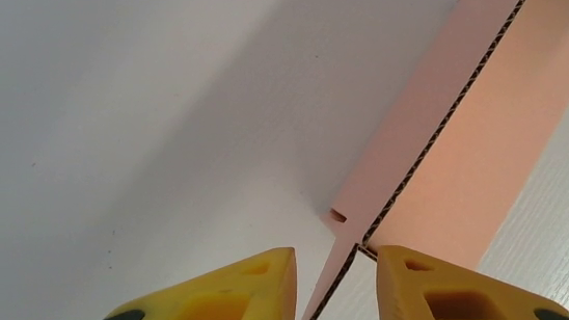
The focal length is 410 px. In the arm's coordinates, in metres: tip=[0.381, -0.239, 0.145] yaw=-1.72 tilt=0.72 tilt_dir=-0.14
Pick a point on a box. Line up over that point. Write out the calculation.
Box: pixel (519, 86)
Where the gripper would land: (338, 243)
Error right in the picture ≈ 0.061 m
Error up in the picture ≈ 0.055 m
Picture right, in the arm's axes = (cos(yaw), sin(yaw)) = (cos(-1.72), sin(-1.72)) = (-0.149, -0.989)
Picture up, in the arm's axes = (-sin(yaw), cos(yaw)) = (0.989, -0.149)
Move = error right * picture right + error up * picture up = 0.061 * (-0.149, -0.989) + 0.055 * (0.989, -0.149) = (0.045, -0.069) m
Goal = tip + move = (0.381, -0.239) + (0.045, -0.069) = (0.426, -0.308) m
Length of the move = sqrt(0.045^2 + (-0.069)^2) = 0.082 m
Lined up before moving (within 0.02 m)? 0.082 >= 0.02, so no
